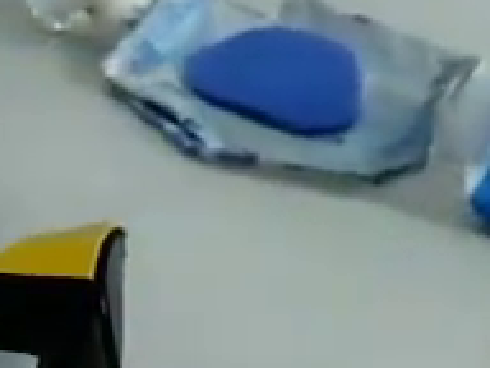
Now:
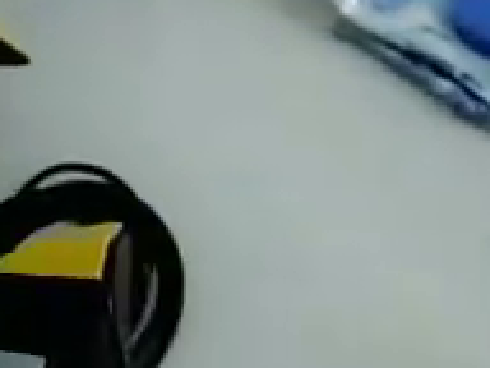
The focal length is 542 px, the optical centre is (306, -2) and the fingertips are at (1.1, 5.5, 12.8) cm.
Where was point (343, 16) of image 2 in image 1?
[107, 77]
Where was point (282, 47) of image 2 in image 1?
[66, 102]
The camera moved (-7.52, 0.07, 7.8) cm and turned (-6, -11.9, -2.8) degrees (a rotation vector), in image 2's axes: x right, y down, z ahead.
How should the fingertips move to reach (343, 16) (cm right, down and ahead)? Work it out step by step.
Match in image 1: (107, 77)
Lens distortion: too large to triangulate
Depth ≈ 26.7 cm
Right of the camera = (x - centre x) · depth / focal length = (343 - 306) · 26.7 / 542 = 1.8 cm
Down from the camera = (y - centre y) · depth / focal length = (16 - (-2)) · 26.7 / 542 = 0.9 cm
From the fingertips = (right, down, depth) - fingertips = (1.8, 0.9, 26.7) - (1.1, 5.5, 12.8) = (0.7, -4.6, 13.9) cm
Between the fingers? no
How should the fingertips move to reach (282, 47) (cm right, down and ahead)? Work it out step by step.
Match in image 1: (66, 102)
Lens distortion: too large to triangulate
Depth ≈ 27.8 cm
Right of the camera = (x - centre x) · depth / focal length = (282 - 306) · 27.8 / 542 = -1.2 cm
Down from the camera = (y - centre y) · depth / focal length = (47 - (-2)) · 27.8 / 542 = 2.5 cm
From the fingertips = (right, down, depth) - fingertips = (-1.2, 2.5, 27.8) - (1.1, 5.5, 12.8) = (-2.3, -3.0, 15.0) cm
Between the fingers? no
